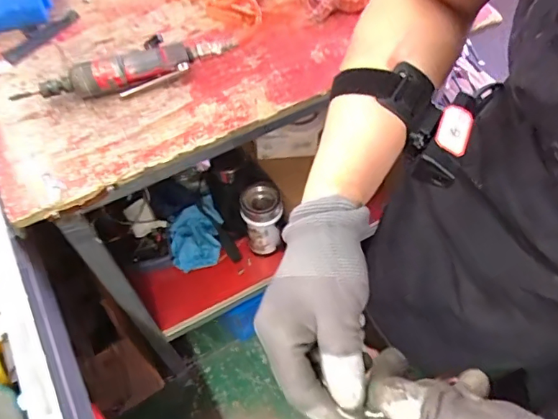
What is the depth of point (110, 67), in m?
0.611
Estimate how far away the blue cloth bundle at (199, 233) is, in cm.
104.9
